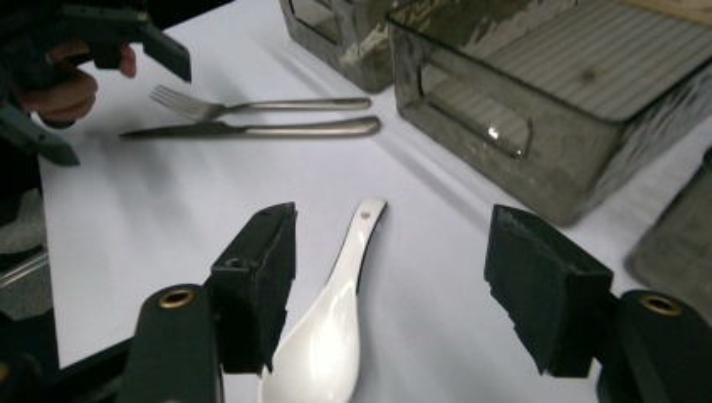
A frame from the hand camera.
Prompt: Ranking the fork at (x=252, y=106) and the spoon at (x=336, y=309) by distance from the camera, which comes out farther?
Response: the fork

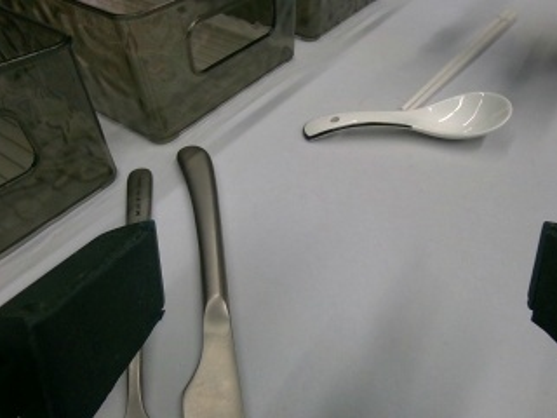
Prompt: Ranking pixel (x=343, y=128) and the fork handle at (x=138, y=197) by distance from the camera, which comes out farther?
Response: pixel (x=343, y=128)

